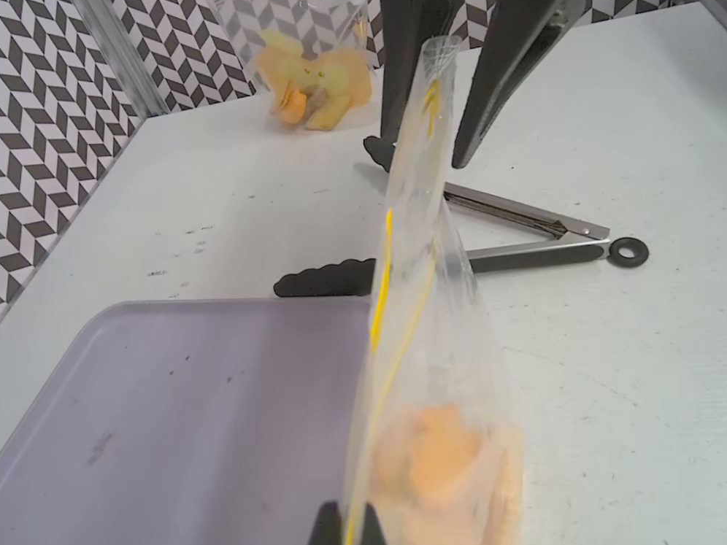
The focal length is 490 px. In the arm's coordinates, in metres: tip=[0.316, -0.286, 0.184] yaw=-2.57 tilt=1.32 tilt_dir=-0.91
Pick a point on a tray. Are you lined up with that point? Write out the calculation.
Tray: pixel (115, 449)
Spot straight below the gripper: below the picture
Gap right in the picture ≈ -0.203 m
Gap up in the picture ≈ 0.116 m
Picture right, in the arm's axes = (cos(yaw), sin(yaw)) = (cos(-2.57), sin(-2.57)) = (-0.841, -0.541)
Picture up, in the arm's axes = (-sin(yaw), cos(yaw)) = (0.541, -0.841)
Move = gap right × picture right + gap up × picture up = -0.203 × (-0.841, -0.541) + 0.116 × (0.541, -0.841) = (0.233, 0.012) m
New position = tip + move = (0.316, -0.286) + (0.233, 0.012) = (0.549, -0.274) m
Distance to move = √(0.233² + 0.012²) = 0.233 m
Lined up (within 0.02 m)? 0.233 ≥ 0.02, so no
